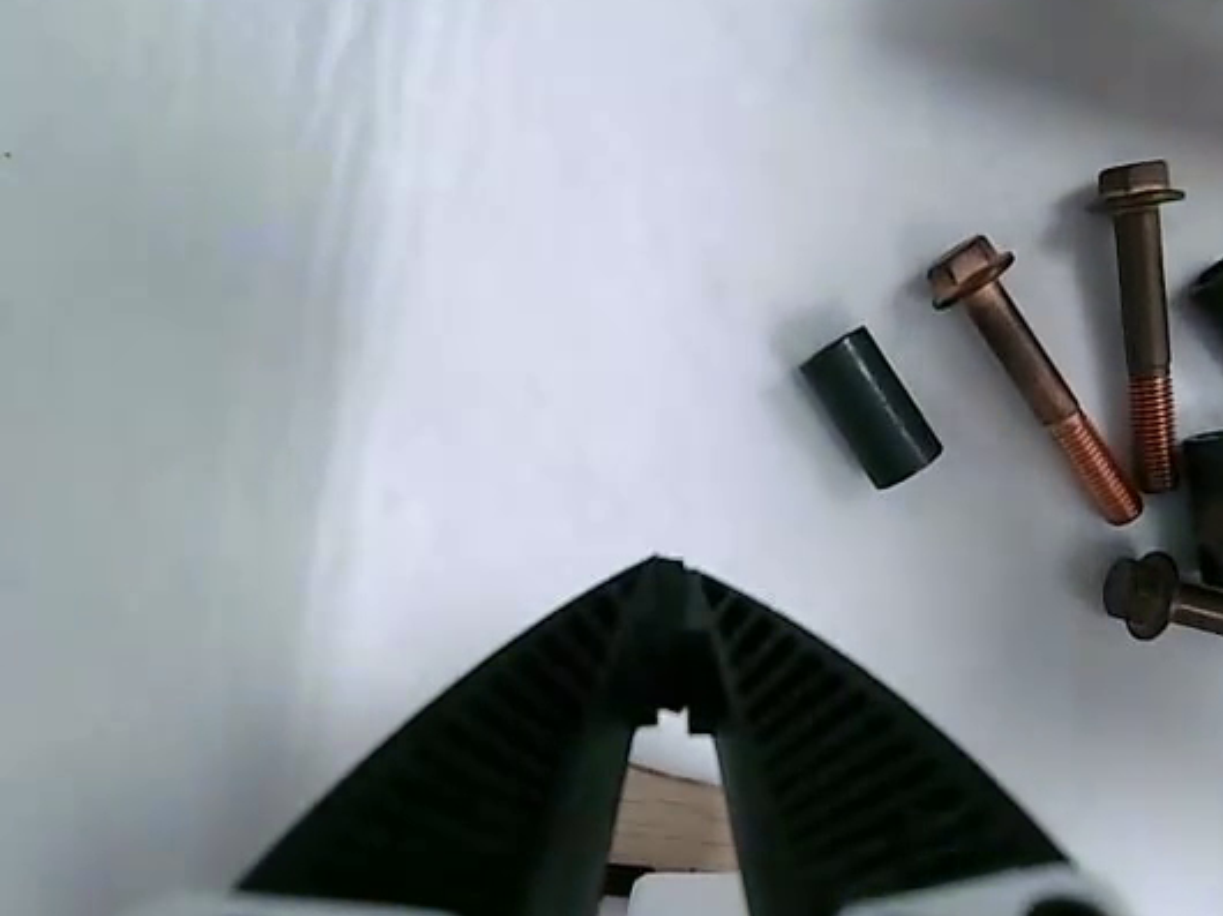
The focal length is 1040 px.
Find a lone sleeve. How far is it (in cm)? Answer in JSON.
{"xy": [871, 407], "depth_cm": 22.4}
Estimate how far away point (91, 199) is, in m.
0.239
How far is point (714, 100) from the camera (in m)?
0.241
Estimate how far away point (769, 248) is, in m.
0.242
